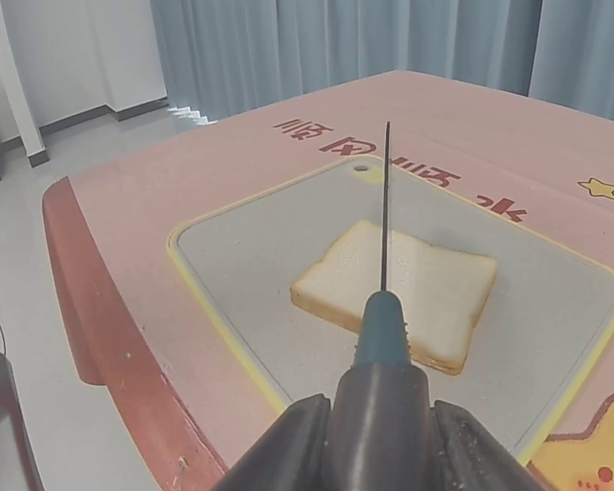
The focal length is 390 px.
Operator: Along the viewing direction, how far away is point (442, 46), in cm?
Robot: 104.5 cm
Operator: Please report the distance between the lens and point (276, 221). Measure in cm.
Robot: 28.2 cm
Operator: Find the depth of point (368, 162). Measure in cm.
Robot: 34.3 cm
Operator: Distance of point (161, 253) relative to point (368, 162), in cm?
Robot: 19.2 cm
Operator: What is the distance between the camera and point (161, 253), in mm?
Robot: 269 mm
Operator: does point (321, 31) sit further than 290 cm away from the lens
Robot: No
